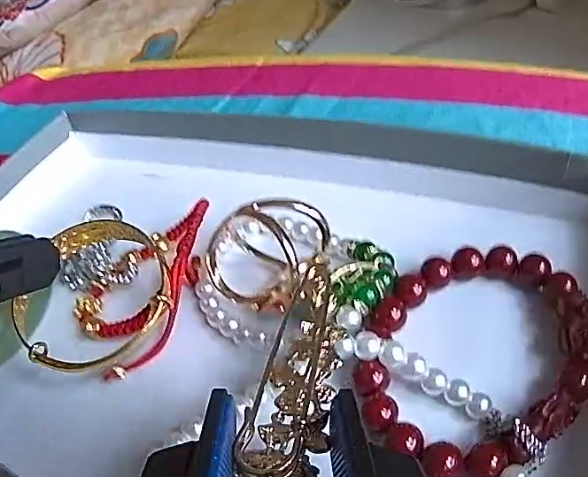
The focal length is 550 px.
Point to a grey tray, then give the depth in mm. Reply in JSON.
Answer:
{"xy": [321, 129], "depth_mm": 221}

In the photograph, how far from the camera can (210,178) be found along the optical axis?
25.1cm

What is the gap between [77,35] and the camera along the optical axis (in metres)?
0.77

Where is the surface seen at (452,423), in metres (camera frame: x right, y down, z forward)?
(0.045, 0.051, 0.142)

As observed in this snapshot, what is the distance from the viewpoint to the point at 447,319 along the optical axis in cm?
16.9

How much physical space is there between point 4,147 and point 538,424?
369mm

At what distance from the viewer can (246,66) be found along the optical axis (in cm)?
34.9

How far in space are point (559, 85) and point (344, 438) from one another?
25.3cm

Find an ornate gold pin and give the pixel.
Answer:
(290,364)

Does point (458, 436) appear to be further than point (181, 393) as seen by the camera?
No

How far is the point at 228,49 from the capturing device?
796mm

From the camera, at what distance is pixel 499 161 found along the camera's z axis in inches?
7.53

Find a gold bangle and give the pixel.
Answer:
(65, 355)

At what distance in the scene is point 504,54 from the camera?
61.5cm

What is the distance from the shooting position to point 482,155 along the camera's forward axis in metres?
0.19

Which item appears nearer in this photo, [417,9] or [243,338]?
[243,338]

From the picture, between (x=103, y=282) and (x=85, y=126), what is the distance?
118 millimetres

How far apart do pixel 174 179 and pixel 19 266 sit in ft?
0.34

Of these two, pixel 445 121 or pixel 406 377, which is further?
pixel 445 121

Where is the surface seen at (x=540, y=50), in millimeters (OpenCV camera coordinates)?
(310, -241, 611)

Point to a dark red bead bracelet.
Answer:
[499, 311]
